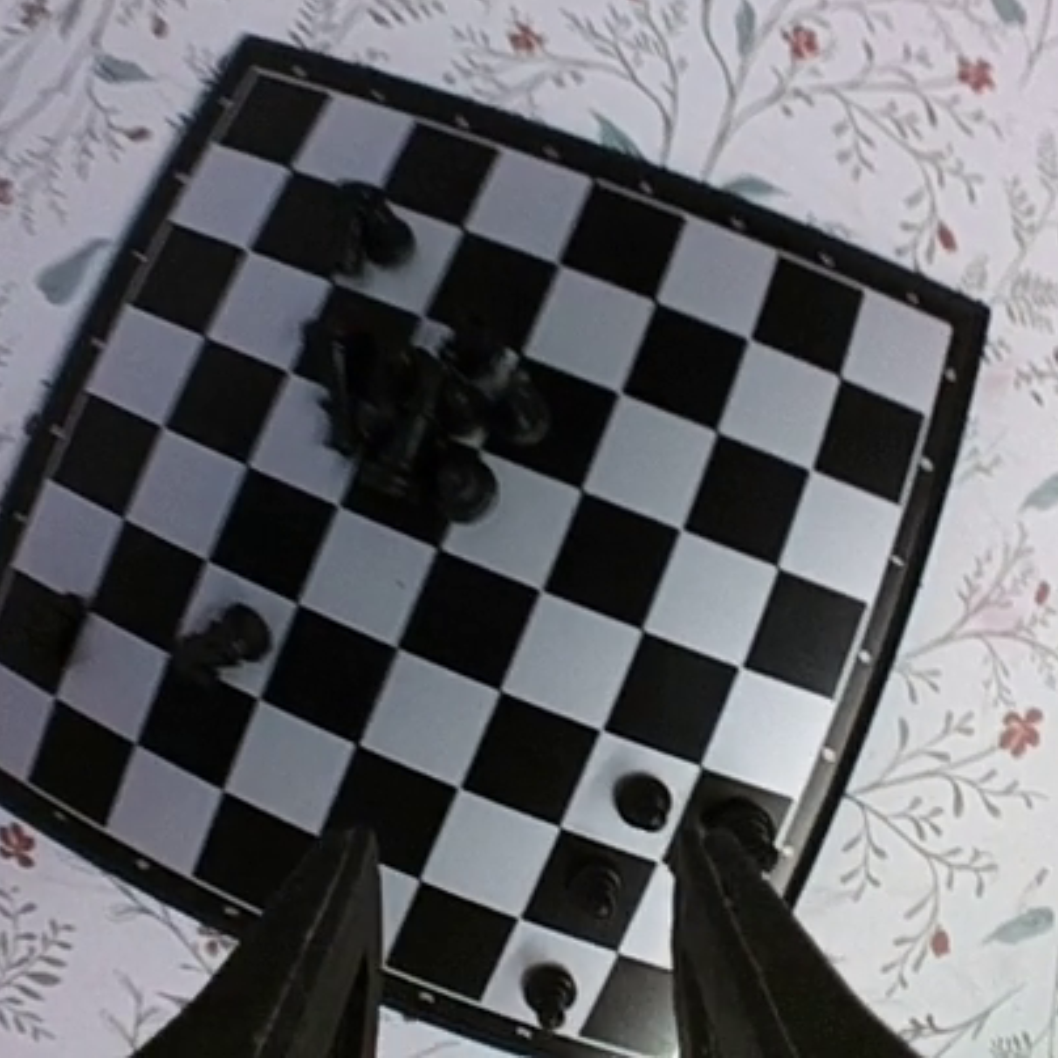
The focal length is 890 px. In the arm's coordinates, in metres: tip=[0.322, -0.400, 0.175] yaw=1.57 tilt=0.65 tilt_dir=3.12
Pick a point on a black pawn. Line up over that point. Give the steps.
Black pawn: pixel (546, 985)
Where the gripper would land: (520, 708)
Error right in the image ≈ 0.007 m
Error up in the image ≈ -0.085 m
Image right, in the arm's axes = (cos(yaw), sin(yaw)) = (cos(1.57), sin(1.57)) = (0.001, 1.000)
Image up, in the arm's axes = (-sin(yaw), cos(yaw)) = (-1.000, 0.001)
Move = error right · image right + error up · image up = 0.007 · (0.001, 1.000) + (-0.085) · (-1.000, 0.001) = (0.085, 0.007) m
New position = tip + move = (0.322, -0.400) + (0.085, 0.007) = (0.407, -0.393) m
Length of the move = √(0.085² + 0.007²) = 0.085 m
Lined up to begin with (within 0.02 m)? 0.085 ≥ 0.02, so no
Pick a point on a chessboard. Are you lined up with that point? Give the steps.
Chessboard: pixel (603, 653)
Where the gripper would land: (520, 708)
Error right in the image ≈ 0.024 m
Error up in the image ≈ 0.016 m
Image right, in the arm's axes = (cos(yaw), sin(yaw)) = (cos(1.57), sin(1.57)) = (0.001, 1.000)
Image up, in the arm's axes = (-sin(yaw), cos(yaw)) = (-1.000, 0.001)
Move = error right · image right + error up · image up = 0.024 · (0.001, 1.000) + 0.016 · (-1.000, 0.001) = (-0.016, 0.024) m
New position = tip + move = (0.322, -0.400) + (-0.016, 0.024) = (0.306, -0.376) m
Length of the move = √((-0.016)² + 0.024²) = 0.029 m
Lined up (within 0.02 m)? 0.029 ≥ 0.02, so no
